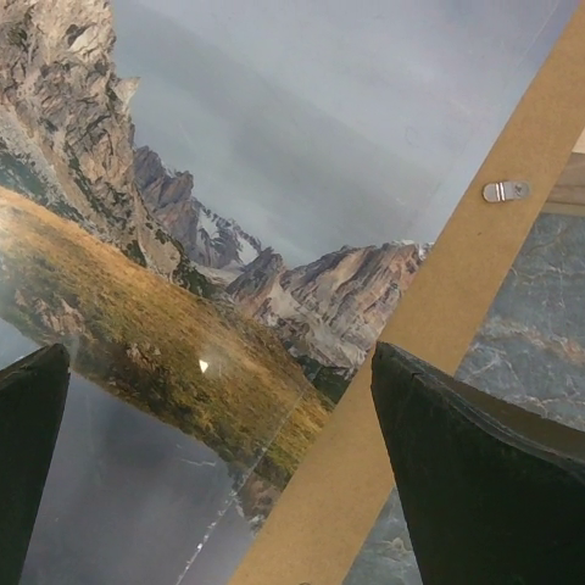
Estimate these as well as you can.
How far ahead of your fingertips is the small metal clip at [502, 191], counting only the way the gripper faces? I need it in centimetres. about 9.0 cm
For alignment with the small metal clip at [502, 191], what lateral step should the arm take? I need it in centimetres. right 11.8 cm
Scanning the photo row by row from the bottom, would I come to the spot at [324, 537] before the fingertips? yes
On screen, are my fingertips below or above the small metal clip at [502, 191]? below
